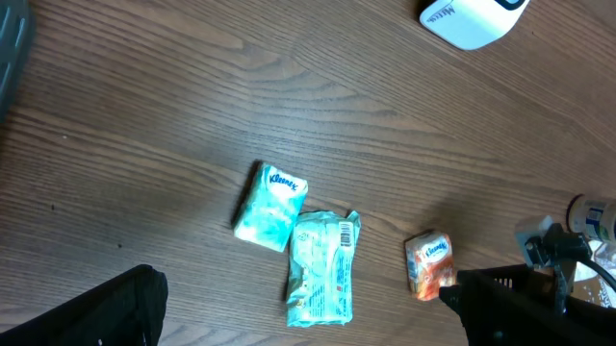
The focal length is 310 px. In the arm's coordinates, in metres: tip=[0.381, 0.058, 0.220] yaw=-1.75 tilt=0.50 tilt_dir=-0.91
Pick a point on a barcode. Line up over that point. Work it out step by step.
Barcode: pixel (345, 226)
Going straight down, the gripper lands at: (228, 186)
Offset right in the picture ≈ 0.117 m
Offset up in the picture ≈ -0.043 m
Picture right, in the arm's axes = (cos(yaw), sin(yaw)) = (cos(-1.75), sin(-1.75)) = (-0.178, -0.984)
Picture up, in the arm's axes = (-sin(yaw), cos(yaw)) = (0.984, -0.178)
Move = offset right · picture right + offset up · picture up = 0.117 · (-0.178, -0.984) + (-0.043) · (0.984, -0.178) = (-0.063, -0.107) m
New position = tip + move = (0.381, 0.058) + (-0.063, -0.107) = (0.318, -0.049) m
Distance to move = √((-0.063)² + (-0.107)²) = 0.124 m
Lined up before moving (within 0.02 m)? 0.124 ≥ 0.02, so no
